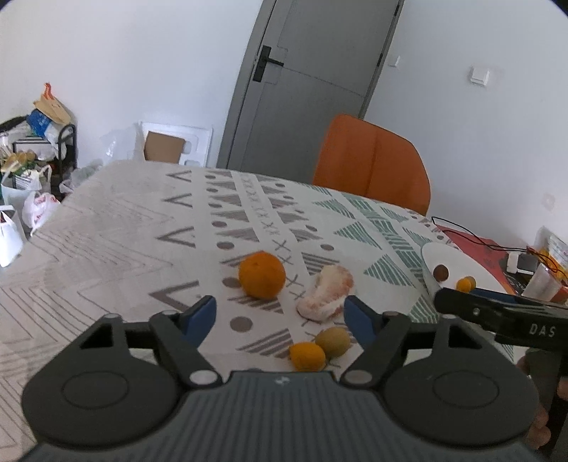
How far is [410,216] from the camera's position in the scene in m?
0.57

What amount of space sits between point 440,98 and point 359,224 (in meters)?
1.15

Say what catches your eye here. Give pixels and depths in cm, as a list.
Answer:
- patterned tablecloth [142,227]: 26.6 cm
- peeled citrus segment [325,294]: 25.1 cm
- small orange fruit [307,356]: 17.9 cm
- small yellow-green fruit [333,341]: 19.5 cm

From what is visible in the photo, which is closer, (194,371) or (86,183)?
(194,371)

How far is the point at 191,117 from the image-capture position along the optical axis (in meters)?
1.43

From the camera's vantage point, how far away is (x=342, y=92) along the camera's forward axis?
1.55 m

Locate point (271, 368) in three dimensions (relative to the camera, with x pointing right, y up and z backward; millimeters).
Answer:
(-8, -98, -180)

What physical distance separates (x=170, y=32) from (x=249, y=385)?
1715mm

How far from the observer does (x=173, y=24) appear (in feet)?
3.46

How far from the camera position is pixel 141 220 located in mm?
276

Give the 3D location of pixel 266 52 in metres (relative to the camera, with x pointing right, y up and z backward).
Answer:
(-0.095, 1.105, -1.295)

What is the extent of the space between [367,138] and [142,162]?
2.230 ft

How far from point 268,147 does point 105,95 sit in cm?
114.3

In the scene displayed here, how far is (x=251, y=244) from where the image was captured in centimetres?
29.3

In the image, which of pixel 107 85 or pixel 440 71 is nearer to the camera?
pixel 440 71

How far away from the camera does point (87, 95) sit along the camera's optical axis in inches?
44.36

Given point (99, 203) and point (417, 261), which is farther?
point (417, 261)

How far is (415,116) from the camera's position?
47.94 inches
